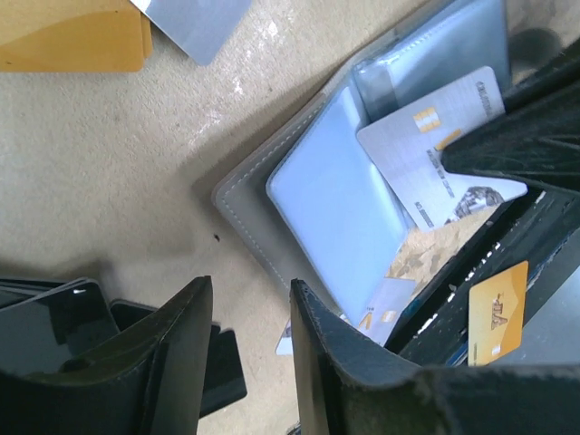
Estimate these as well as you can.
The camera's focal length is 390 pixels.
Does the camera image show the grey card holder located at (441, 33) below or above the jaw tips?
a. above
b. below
a.

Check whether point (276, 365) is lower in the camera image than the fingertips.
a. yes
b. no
a.

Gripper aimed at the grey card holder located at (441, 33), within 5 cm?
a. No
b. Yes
a.

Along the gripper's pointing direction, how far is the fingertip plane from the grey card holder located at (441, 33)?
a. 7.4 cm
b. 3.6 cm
a.

